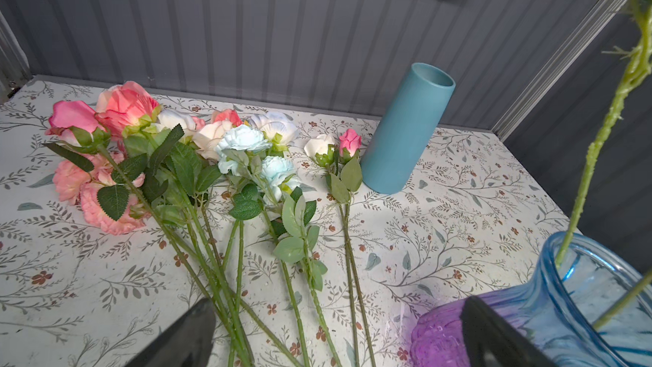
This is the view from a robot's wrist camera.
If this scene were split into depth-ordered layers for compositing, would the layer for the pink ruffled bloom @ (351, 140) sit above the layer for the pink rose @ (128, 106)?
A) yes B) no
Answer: B)
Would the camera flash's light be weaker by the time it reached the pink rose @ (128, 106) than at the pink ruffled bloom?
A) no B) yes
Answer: A)
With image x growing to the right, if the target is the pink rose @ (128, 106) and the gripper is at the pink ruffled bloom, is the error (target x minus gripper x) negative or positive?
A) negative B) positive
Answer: A)
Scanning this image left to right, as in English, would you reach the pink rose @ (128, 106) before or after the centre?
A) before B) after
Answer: A)
